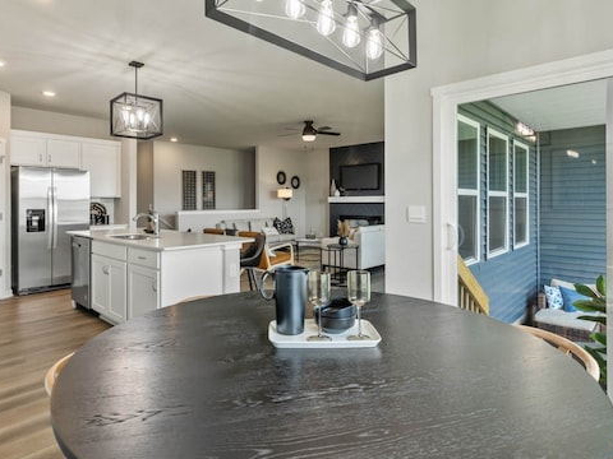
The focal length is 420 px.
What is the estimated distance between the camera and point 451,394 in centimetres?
86

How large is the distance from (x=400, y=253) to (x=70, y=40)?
3.18 meters

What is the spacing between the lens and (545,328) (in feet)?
9.29

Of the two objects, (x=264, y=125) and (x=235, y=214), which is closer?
(x=264, y=125)

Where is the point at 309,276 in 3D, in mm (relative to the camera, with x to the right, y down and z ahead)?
(7, 136, 1215)

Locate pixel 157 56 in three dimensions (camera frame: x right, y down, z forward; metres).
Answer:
(-1.39, -1.61, 3.77)

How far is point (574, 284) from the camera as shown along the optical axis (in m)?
2.58

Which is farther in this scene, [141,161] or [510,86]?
[141,161]

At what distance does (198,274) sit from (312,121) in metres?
4.30

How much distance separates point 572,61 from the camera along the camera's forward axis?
2272 millimetres

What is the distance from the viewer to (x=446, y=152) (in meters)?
2.81

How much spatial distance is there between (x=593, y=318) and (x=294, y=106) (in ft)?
14.6

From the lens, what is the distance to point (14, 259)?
5.09 meters

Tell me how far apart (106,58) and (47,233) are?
268cm

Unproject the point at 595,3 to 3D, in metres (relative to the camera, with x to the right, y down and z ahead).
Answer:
(1.45, -1.14, 2.20)

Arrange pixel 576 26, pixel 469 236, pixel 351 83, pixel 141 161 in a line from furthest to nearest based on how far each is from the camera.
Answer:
pixel 141 161, pixel 351 83, pixel 469 236, pixel 576 26

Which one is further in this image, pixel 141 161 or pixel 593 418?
pixel 141 161

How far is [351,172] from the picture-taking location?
10.2 m

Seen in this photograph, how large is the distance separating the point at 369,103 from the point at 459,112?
318 cm

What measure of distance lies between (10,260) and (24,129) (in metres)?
1.88

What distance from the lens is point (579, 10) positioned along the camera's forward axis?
2.25 m

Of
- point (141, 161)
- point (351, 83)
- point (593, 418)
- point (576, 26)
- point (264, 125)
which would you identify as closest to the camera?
point (593, 418)

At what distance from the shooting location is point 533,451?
66 centimetres
